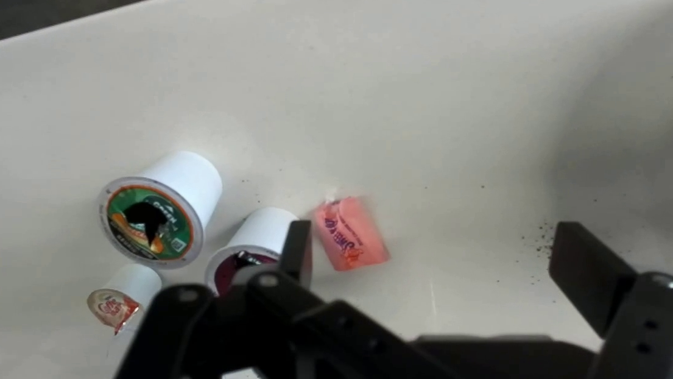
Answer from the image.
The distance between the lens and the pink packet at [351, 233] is 9.5 inches.
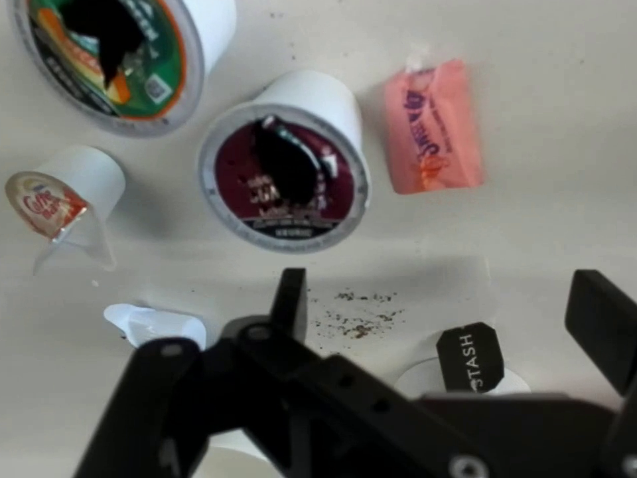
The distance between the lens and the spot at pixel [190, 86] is 5.0 inches.
